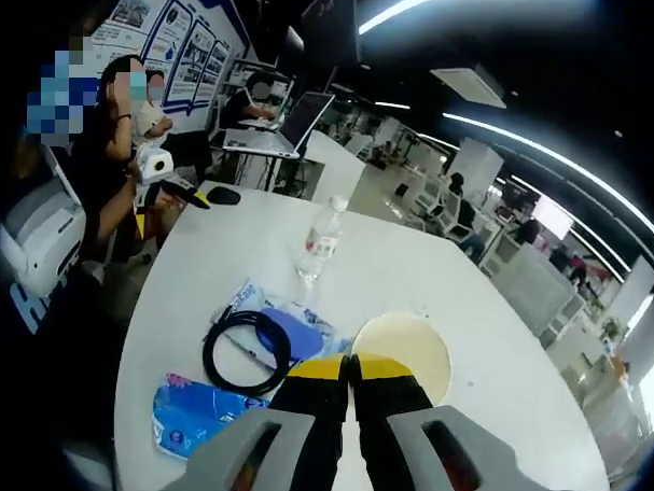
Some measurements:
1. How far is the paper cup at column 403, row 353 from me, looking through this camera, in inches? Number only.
4.7
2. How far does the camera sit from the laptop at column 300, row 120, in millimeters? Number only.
783
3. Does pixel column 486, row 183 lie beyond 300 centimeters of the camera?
yes
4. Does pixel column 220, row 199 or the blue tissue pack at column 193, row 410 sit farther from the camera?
pixel column 220, row 199
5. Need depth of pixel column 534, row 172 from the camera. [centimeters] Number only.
312.3
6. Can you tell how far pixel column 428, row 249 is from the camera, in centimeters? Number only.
86.5
